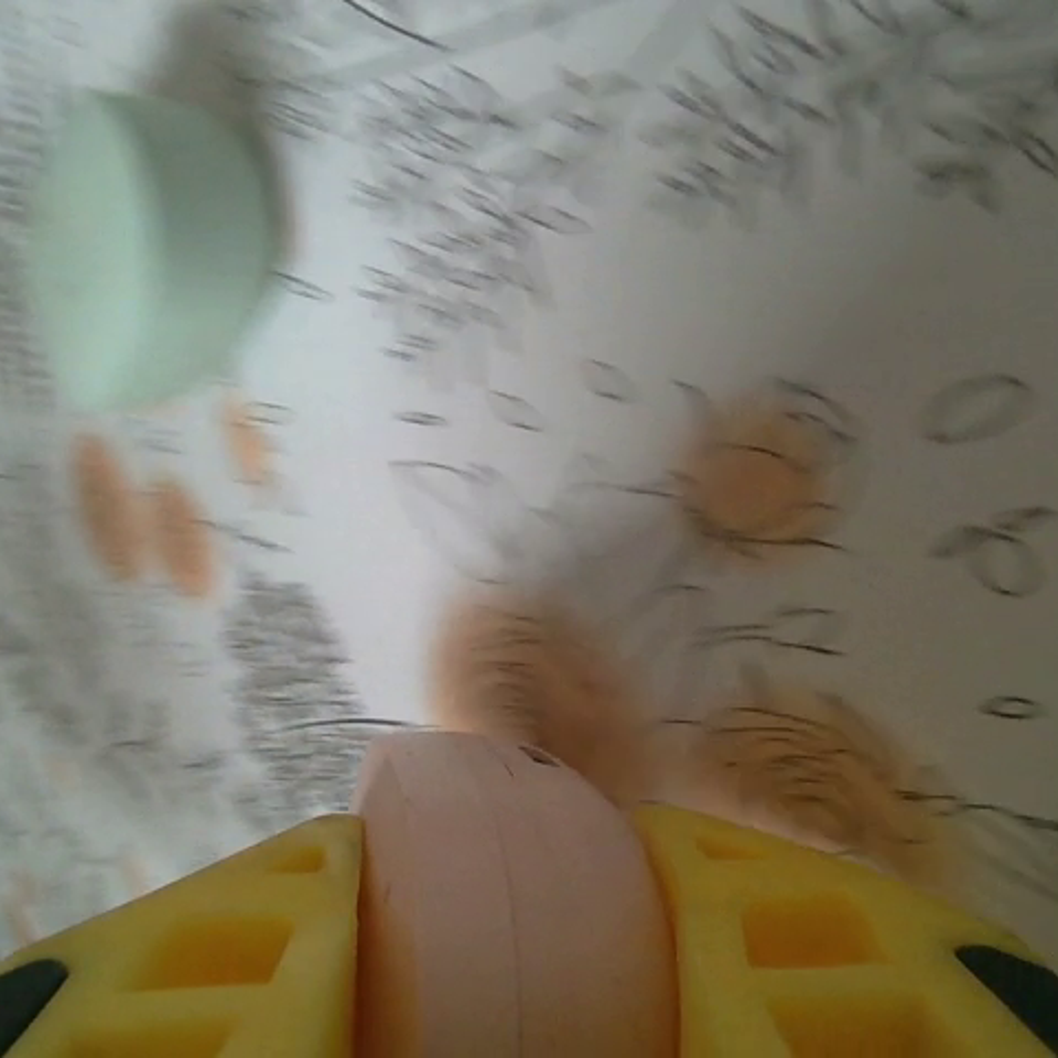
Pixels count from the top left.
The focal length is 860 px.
**Pulling the mint case near (148, 243) to centre it in the picture: is the trailing edge its right or left side?
1. right
2. left**
2

**If the mint case near (148, 243) is the target, which direction of camera turn would correct the aim, right or left?
1. right
2. left**
2

